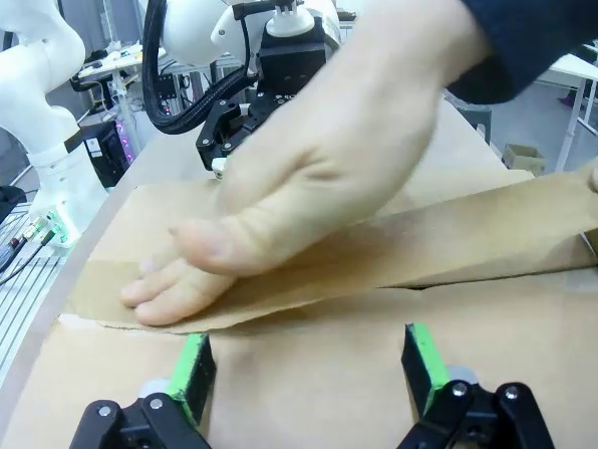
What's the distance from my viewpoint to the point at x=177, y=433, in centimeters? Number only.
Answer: 9.2
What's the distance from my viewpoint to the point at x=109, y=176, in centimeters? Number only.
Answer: 179.9
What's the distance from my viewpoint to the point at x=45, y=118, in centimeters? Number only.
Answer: 48.3
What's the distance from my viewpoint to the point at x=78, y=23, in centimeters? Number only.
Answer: 339.7
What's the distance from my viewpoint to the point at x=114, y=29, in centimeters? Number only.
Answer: 407.9
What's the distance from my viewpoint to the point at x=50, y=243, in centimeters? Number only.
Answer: 58.5
